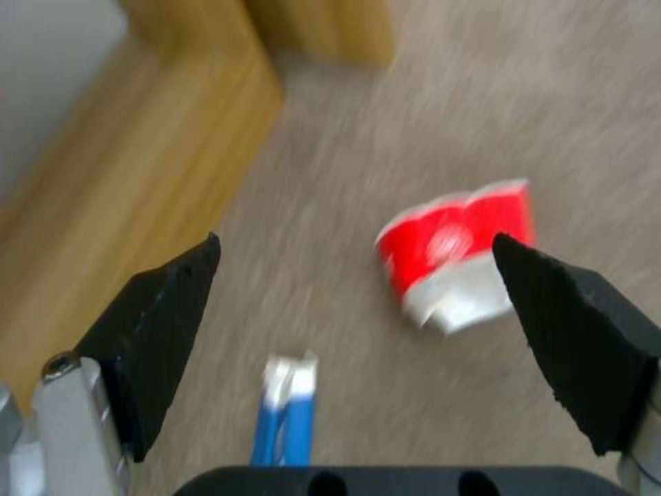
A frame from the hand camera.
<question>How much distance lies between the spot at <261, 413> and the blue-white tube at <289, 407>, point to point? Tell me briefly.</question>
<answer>approx 0.033 metres</answer>
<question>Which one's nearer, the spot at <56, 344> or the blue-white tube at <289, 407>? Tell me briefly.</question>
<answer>The blue-white tube at <289, 407>, it seems.</answer>
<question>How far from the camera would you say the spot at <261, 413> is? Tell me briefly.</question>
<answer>Somewhere near 0.323 metres.</answer>
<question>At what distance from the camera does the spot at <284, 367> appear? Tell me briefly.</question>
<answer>0.336 metres from the camera.</answer>
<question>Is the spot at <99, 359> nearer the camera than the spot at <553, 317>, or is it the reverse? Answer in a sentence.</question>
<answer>The spot at <99, 359> sits closer.</answer>
